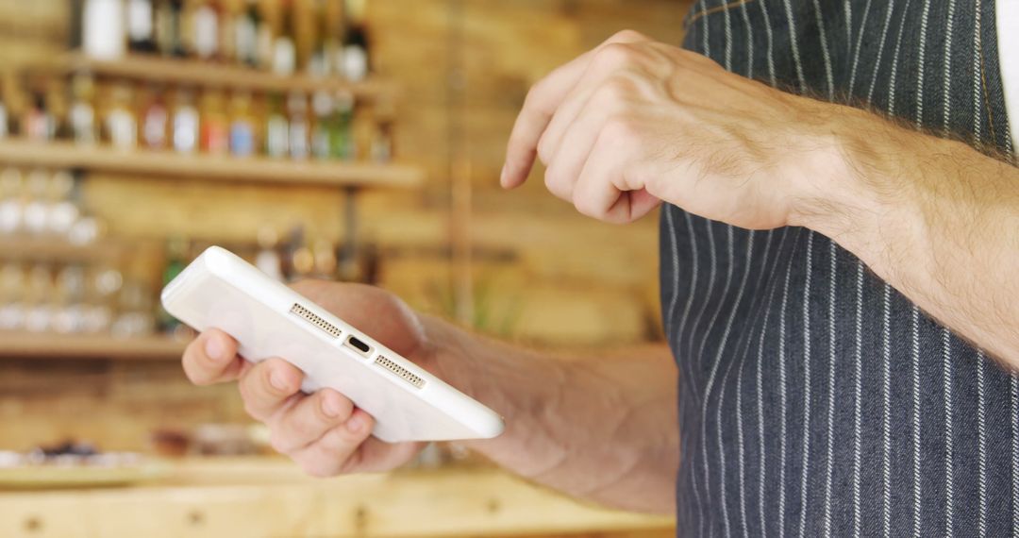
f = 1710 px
In camera coordinates, the white tablet has a depth of 69cm.
